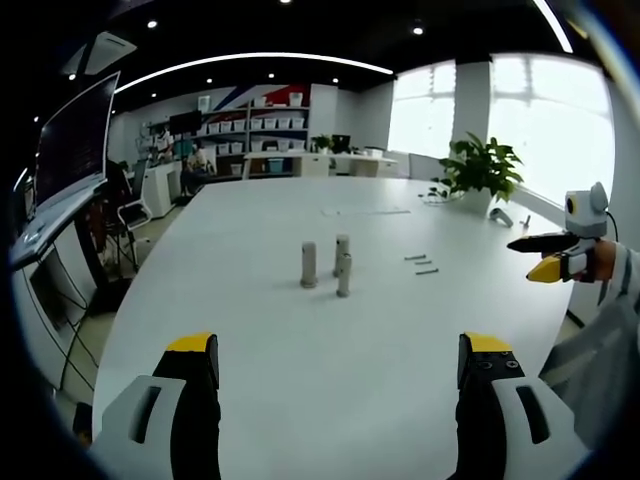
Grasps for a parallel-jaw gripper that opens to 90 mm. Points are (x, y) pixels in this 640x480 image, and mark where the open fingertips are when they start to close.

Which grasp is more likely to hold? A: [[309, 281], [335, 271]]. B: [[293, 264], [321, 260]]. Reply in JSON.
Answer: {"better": "B", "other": "misses"}

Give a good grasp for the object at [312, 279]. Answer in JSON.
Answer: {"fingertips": [[297, 269], [321, 260]]}

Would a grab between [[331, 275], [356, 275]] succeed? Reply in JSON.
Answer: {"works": true}

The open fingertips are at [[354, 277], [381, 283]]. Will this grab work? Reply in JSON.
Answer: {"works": false, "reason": "misses"}

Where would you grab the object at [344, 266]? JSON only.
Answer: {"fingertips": [[336, 266], [352, 285]]}

